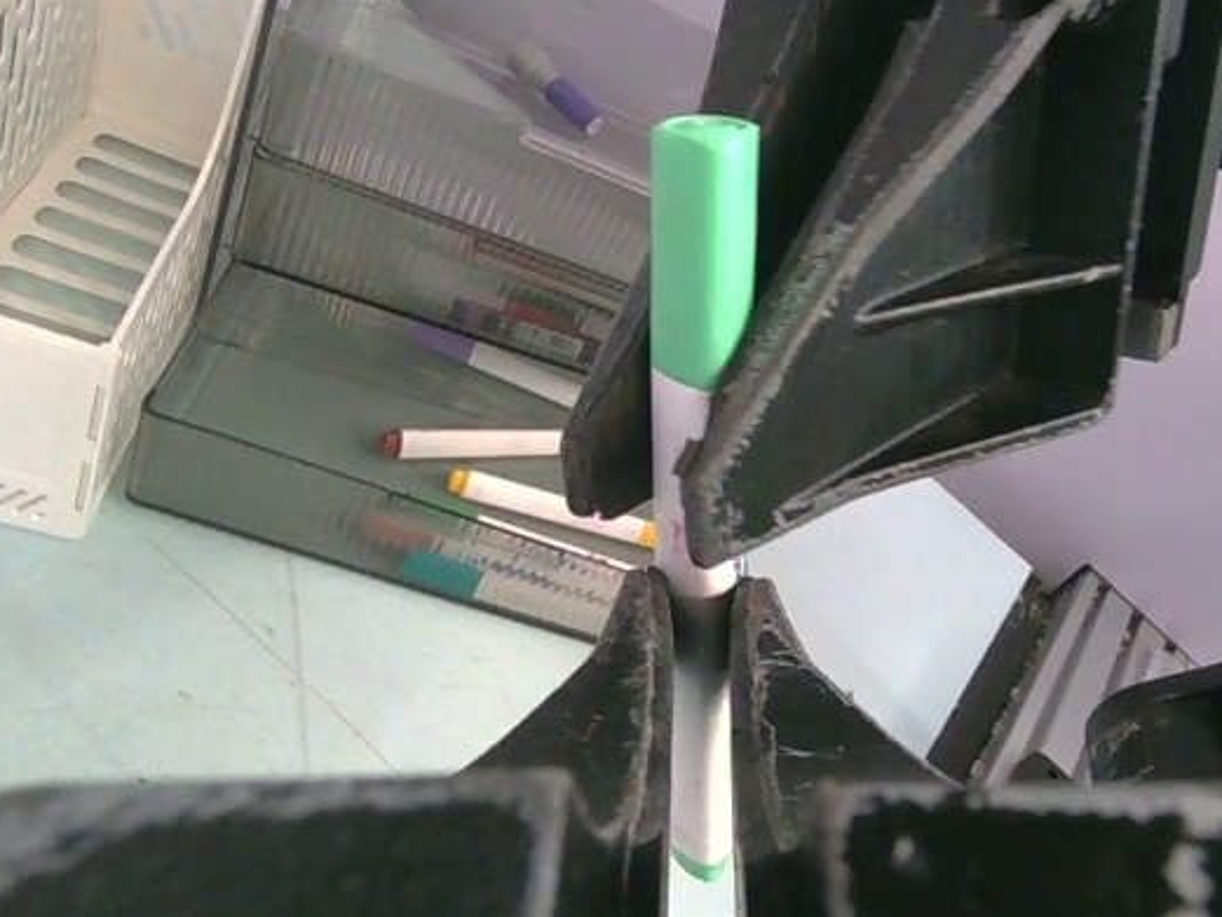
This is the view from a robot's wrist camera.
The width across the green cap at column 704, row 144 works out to 1.2 centimeters.
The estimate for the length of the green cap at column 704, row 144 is 3.1 centimeters.
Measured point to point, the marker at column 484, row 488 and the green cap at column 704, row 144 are 35.1 centimeters apart.
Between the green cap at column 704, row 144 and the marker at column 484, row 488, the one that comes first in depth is the green cap.
